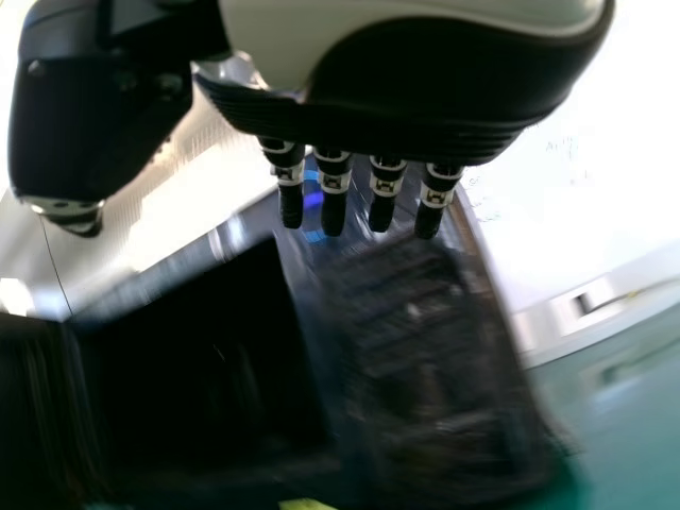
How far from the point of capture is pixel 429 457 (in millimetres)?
212

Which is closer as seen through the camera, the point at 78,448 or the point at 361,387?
the point at 361,387

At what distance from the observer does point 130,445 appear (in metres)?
0.383

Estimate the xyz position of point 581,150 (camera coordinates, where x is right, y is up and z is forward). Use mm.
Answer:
(415, 194, 703)

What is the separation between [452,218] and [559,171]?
1.960 ft

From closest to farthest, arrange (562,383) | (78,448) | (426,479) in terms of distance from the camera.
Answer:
(426,479) → (78,448) → (562,383)

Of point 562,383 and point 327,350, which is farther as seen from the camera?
point 562,383

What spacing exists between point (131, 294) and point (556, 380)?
64.0 cm

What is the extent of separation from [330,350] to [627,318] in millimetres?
567

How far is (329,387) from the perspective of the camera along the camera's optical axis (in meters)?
0.257

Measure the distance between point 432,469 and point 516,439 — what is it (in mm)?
51

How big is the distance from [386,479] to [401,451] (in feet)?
0.072

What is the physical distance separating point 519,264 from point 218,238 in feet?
1.913

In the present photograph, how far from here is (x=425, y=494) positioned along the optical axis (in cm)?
20.8

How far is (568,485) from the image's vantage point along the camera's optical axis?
196 millimetres

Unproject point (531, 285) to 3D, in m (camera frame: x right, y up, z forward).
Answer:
(0.301, -0.067, 0.703)

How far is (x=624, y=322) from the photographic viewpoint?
58.5 centimetres

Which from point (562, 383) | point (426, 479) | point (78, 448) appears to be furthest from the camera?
point (562, 383)

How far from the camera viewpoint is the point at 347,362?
0.800 feet

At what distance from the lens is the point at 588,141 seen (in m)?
0.698

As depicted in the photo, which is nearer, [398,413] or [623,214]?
[398,413]

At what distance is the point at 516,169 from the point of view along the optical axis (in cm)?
76.5

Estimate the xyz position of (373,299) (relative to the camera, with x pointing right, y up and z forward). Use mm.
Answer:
(2, -31, 242)
